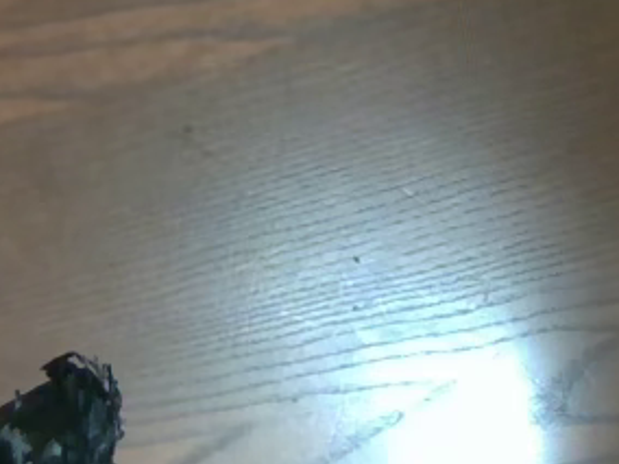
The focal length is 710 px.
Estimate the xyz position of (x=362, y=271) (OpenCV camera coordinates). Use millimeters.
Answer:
(27, 18, 343)

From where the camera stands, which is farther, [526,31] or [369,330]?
[369,330]

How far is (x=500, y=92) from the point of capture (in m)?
0.303

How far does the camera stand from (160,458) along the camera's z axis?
39.7cm

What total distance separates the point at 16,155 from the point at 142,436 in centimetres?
15.3

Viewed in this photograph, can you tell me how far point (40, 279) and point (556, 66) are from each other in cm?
26.3

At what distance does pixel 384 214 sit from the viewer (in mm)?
331

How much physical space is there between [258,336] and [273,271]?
0.036m

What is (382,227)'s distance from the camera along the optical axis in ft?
1.094

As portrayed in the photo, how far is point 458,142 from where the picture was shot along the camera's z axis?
313 millimetres

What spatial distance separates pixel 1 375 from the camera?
0.393 meters

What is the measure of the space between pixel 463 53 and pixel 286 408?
0.651 feet

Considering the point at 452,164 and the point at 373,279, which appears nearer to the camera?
the point at 452,164

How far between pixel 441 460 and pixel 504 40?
21.8 centimetres

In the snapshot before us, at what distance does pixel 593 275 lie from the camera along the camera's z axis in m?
0.324

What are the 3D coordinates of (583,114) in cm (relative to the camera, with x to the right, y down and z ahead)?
(12.3, -5.3, 29.9)

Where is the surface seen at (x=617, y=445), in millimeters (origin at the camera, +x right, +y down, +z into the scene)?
(160, 112, 354)

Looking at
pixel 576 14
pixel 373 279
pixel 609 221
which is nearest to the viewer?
pixel 576 14

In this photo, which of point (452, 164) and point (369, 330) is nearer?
point (452, 164)

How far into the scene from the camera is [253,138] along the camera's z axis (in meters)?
0.329

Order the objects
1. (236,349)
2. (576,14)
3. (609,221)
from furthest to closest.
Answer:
1. (236,349)
2. (609,221)
3. (576,14)

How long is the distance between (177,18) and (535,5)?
0.508 feet

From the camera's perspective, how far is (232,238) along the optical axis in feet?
1.140
